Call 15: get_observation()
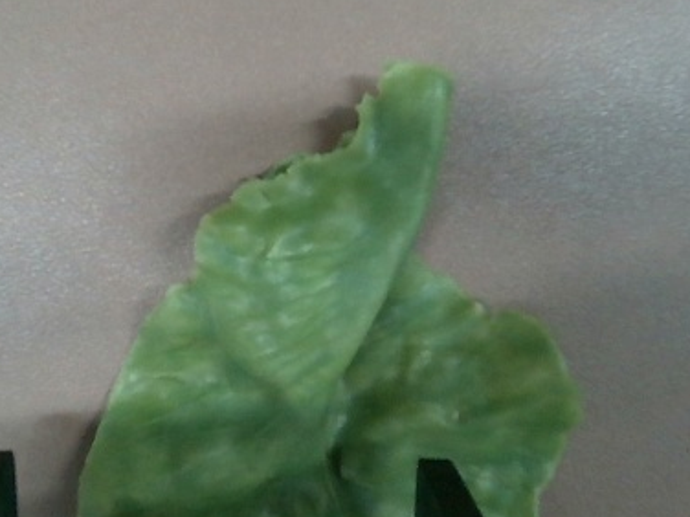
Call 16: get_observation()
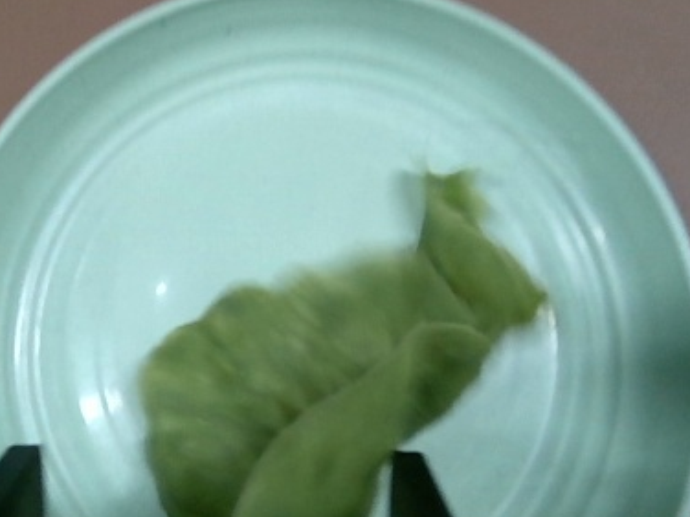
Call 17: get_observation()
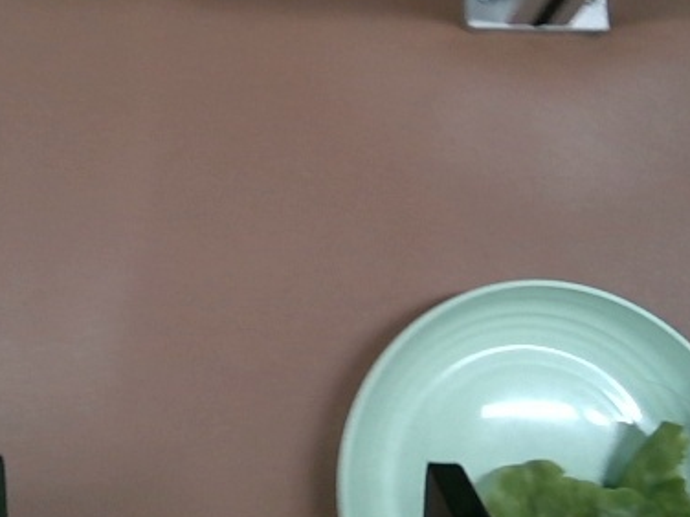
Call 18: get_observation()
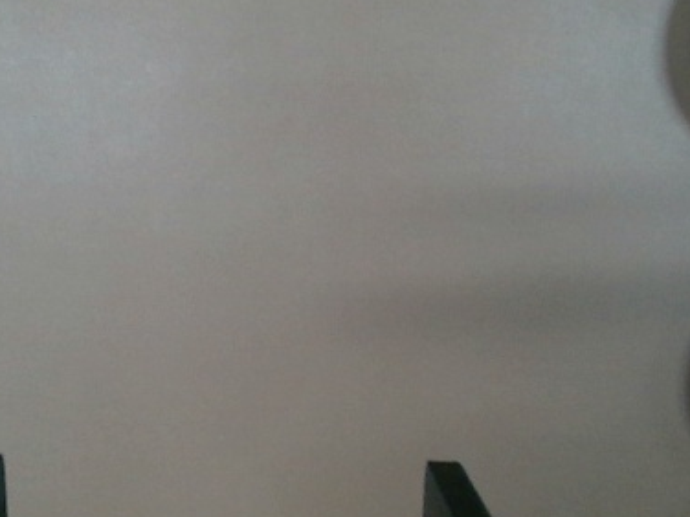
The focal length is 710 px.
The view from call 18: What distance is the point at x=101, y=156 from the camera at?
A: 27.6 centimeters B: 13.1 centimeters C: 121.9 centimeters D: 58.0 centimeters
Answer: D
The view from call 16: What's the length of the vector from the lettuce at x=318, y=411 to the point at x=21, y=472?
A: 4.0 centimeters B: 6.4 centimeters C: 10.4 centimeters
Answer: B
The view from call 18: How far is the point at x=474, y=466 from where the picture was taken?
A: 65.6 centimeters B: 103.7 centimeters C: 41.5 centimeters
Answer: A
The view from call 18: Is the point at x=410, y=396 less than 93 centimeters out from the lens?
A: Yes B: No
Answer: A
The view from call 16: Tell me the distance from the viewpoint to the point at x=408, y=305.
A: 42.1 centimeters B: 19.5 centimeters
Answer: B
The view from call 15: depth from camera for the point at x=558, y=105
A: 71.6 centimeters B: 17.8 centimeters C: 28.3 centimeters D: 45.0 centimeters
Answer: B
